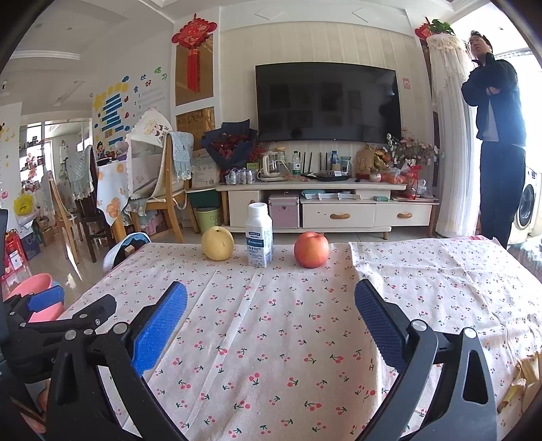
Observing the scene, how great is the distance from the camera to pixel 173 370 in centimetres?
20.4

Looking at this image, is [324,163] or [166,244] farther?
[324,163]

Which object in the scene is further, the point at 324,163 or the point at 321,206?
the point at 324,163

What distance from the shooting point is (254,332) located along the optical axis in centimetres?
27.9

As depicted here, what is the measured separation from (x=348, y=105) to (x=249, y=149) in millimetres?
888

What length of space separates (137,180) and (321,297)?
1.491m

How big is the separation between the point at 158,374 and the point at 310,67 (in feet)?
6.312

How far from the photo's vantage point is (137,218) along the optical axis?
1.459m

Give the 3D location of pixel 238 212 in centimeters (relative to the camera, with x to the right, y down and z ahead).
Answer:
(-25.5, -9.3, 157.6)

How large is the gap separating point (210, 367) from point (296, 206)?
1.310 metres

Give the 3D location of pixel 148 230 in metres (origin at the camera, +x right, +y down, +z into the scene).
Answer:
(-1.161, 0.050, 1.719)

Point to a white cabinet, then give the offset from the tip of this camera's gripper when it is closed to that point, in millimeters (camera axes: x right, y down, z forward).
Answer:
(326, 207), offset (382, -160, 1330)

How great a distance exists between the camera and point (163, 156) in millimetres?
1265

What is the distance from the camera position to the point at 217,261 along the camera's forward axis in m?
0.485

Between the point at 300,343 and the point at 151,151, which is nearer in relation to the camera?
the point at 300,343

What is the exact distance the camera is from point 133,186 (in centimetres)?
123.6

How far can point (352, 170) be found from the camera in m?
1.591

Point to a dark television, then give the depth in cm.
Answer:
(327, 102), 142.7 cm

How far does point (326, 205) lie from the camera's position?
4.772 feet

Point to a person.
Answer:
(498, 136)
